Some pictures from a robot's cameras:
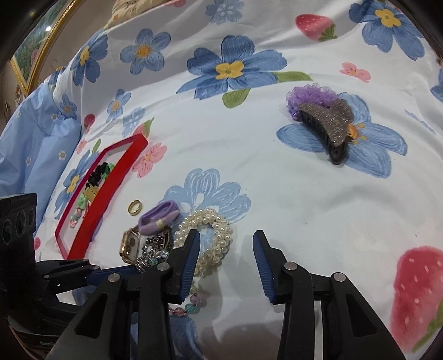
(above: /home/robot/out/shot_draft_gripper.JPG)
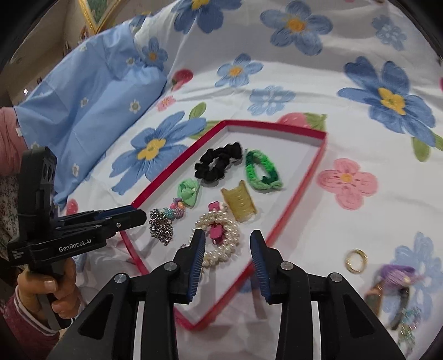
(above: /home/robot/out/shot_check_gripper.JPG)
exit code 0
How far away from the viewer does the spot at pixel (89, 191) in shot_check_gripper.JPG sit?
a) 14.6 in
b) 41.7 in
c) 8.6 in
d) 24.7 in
a) 14.6 in
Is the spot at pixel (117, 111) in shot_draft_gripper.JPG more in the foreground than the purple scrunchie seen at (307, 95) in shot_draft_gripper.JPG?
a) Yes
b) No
b) No
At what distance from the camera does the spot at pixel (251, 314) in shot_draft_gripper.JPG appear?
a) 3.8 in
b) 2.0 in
a) 3.8 in
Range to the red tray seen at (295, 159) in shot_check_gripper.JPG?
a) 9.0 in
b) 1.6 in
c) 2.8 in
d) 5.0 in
a) 9.0 in
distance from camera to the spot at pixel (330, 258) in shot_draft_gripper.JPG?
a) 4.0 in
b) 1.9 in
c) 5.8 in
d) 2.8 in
a) 4.0 in
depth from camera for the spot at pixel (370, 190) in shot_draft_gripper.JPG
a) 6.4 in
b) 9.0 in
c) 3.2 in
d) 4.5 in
d) 4.5 in
